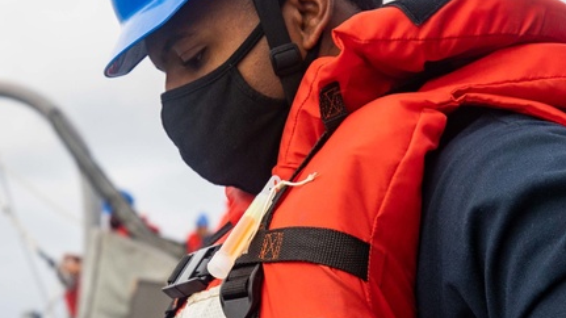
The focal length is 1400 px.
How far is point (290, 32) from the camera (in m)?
1.156
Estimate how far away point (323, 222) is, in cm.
96.9
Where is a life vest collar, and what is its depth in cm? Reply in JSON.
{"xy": [499, 66], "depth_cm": 101.1}
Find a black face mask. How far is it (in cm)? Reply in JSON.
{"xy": [226, 124], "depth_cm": 117.8}
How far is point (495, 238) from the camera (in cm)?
87.1
